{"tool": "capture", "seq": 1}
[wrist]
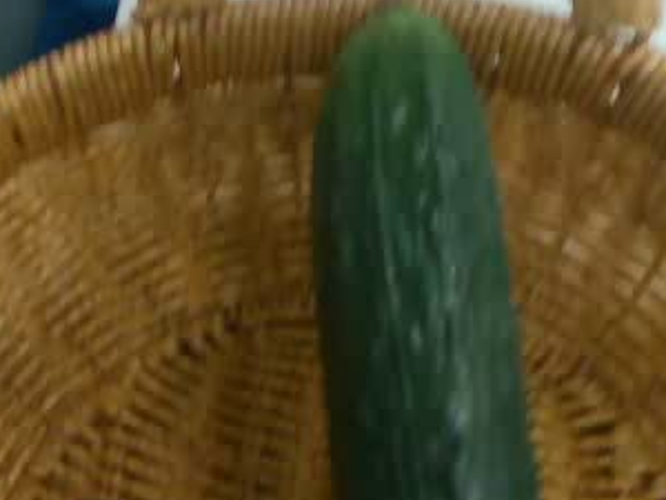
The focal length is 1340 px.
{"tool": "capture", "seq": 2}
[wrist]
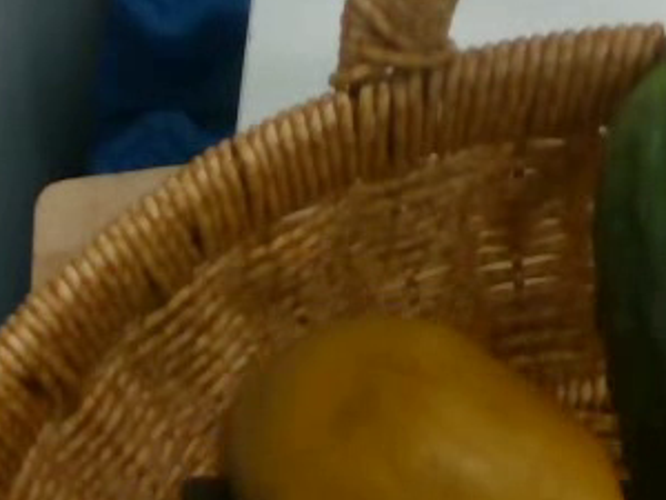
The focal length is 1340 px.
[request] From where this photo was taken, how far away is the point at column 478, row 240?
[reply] 267 millimetres
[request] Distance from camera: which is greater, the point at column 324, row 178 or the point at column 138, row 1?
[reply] the point at column 138, row 1
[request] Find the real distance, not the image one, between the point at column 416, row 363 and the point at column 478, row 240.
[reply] 103 millimetres
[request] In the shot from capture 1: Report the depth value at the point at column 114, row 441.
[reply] 333 millimetres
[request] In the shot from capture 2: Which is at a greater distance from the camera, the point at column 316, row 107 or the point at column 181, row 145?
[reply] the point at column 181, row 145
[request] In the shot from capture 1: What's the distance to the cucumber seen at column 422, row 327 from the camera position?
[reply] 243 millimetres
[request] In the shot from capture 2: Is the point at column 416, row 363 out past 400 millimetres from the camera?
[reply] no
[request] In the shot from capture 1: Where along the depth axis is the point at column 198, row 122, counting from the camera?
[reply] 312 millimetres
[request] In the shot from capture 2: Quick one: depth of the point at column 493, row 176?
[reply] 256 millimetres
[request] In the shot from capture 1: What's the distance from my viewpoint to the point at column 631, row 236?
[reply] 307 millimetres
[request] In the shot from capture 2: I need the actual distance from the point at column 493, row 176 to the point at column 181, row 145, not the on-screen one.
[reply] 327 millimetres
